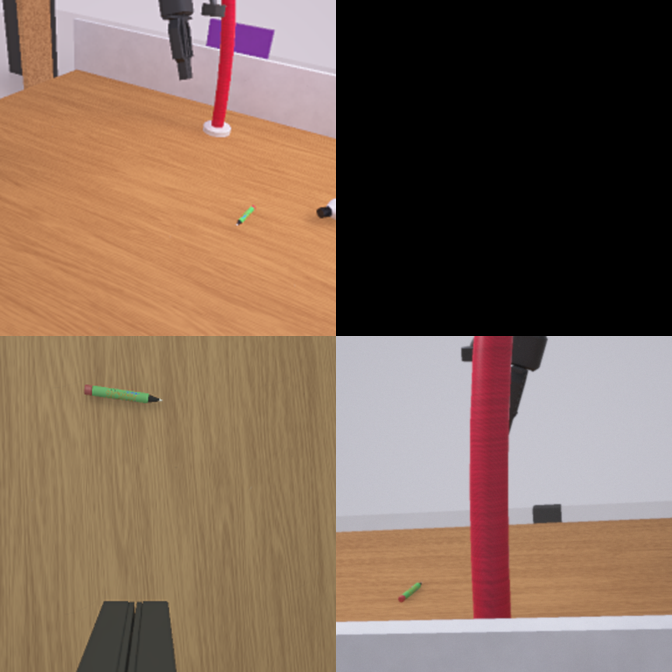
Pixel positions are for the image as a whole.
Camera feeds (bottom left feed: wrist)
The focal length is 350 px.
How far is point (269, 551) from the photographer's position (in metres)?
0.44

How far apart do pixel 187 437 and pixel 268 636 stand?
26.5 centimetres

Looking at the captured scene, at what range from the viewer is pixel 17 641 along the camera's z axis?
390 mm

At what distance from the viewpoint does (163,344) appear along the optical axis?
43.9 cm

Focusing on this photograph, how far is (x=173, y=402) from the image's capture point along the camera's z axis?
0.44 metres

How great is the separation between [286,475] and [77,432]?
0.27 meters

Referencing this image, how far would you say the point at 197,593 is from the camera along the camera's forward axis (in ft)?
1.40

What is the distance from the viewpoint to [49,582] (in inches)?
15.73

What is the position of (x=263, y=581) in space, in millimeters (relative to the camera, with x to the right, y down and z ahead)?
(118, 96, 439)

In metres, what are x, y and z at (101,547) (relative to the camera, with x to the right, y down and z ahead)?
(-0.078, 0.050, 0.411)

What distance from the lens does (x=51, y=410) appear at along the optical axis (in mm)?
412

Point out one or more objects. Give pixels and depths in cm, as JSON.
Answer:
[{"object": "marker", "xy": [120, 393], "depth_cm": 41.5}]

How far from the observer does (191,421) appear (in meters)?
0.44
